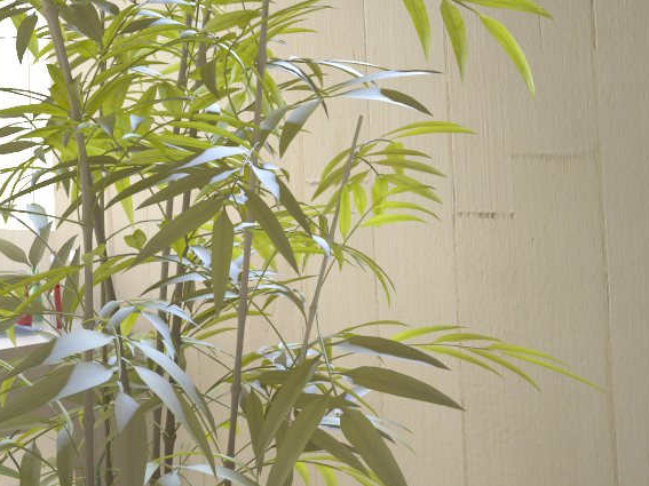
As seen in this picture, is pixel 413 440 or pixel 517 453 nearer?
pixel 517 453

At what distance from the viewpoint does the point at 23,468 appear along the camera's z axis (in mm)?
1022

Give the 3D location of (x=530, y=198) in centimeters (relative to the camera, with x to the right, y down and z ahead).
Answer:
(28, -6, 136)

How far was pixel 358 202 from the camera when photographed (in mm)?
1022

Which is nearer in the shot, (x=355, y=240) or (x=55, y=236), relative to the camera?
(x=355, y=240)

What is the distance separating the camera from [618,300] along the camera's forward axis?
126 cm

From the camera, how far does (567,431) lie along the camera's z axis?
1.35m

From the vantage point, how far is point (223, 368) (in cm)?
200

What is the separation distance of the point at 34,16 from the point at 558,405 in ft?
2.67

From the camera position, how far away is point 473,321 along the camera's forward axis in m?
1.46

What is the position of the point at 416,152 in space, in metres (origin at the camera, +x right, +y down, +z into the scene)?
(0.10, -0.10, 1.15)

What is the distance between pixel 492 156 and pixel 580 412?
362 millimetres

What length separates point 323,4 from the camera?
5.48ft

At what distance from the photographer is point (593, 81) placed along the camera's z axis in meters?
1.26

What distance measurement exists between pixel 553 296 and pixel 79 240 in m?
1.42

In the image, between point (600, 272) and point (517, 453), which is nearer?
point (600, 272)

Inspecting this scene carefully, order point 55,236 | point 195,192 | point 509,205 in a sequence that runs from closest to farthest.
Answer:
1. point 509,205
2. point 195,192
3. point 55,236

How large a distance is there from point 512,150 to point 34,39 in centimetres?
63

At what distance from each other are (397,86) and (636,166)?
448mm

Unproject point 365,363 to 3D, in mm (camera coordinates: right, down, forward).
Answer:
(68, 192, 1662)

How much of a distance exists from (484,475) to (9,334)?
26.6 inches

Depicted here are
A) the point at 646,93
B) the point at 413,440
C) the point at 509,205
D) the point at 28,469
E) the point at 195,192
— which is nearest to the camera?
the point at 28,469

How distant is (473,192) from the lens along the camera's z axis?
4.72 ft
